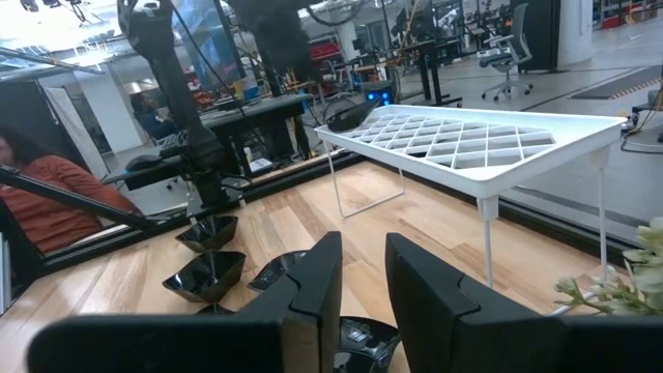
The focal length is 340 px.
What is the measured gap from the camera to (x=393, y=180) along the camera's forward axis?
0.65 metres

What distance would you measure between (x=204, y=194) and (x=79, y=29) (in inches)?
163.92

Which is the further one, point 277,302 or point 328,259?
point 328,259

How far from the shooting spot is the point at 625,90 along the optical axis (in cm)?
326.2

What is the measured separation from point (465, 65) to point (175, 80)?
200.26 inches

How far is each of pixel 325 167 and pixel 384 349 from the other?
0.53 metres

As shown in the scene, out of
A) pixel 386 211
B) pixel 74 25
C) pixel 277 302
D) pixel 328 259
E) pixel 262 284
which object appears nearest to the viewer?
pixel 277 302

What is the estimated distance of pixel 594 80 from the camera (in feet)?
12.40

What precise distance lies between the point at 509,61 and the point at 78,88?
17.016ft

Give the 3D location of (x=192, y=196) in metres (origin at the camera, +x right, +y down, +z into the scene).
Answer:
(-0.307, 0.018, 0.737)

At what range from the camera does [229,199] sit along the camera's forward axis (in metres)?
0.70

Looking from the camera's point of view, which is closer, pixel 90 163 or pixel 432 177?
pixel 432 177

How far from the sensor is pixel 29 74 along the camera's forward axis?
352.7cm

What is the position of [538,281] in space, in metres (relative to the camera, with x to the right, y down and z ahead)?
(0.208, 0.094, 0.335)

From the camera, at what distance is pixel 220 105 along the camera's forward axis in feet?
4.35

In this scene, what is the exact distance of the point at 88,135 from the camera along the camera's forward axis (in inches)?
142.79

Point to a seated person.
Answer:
(42, 207)

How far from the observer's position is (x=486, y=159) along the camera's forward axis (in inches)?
10.44
